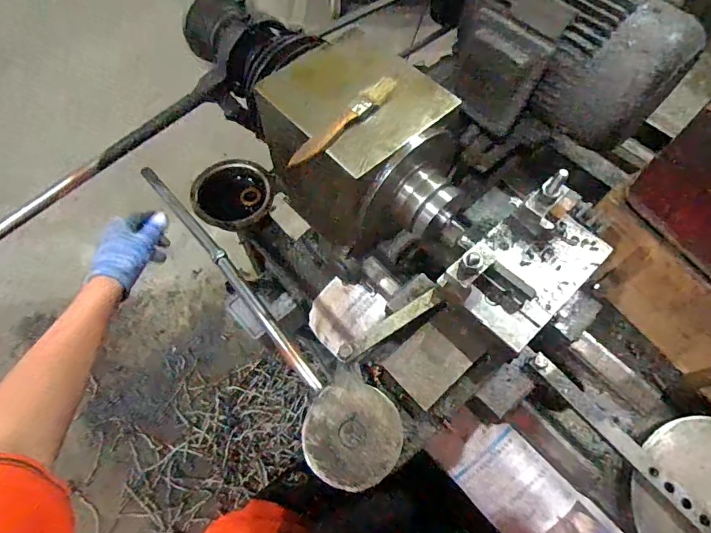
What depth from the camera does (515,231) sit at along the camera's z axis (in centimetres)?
49.2

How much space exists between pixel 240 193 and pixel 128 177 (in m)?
0.360

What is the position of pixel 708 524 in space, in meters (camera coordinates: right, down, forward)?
(0.338, 0.247, 0.403)

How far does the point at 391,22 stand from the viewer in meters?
1.071

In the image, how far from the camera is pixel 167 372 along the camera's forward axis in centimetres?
131.8

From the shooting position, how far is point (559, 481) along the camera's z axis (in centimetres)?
51.1

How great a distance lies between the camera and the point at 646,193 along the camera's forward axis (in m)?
0.514

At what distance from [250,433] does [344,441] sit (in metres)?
0.873

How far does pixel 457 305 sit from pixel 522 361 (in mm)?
98

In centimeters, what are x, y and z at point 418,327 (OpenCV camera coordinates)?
(7.2, 7.0, 48.2)

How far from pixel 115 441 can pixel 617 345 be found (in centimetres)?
134.2

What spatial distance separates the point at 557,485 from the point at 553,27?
58.9 cm

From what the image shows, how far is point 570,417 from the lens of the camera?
496 mm

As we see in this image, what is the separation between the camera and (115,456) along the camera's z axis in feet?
4.128

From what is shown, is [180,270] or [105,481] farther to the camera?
[180,270]

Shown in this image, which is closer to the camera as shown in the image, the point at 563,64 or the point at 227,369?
the point at 563,64

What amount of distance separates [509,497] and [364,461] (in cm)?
23.2

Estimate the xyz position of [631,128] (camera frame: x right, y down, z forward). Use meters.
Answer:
(0.389, -0.195, 0.594)

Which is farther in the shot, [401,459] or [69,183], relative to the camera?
[69,183]

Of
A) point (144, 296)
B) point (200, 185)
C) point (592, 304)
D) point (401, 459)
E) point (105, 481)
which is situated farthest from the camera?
point (144, 296)

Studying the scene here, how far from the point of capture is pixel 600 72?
0.542 meters

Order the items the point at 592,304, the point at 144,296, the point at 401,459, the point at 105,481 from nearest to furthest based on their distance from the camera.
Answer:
the point at 401,459 → the point at 592,304 → the point at 105,481 → the point at 144,296

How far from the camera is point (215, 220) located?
0.698 metres
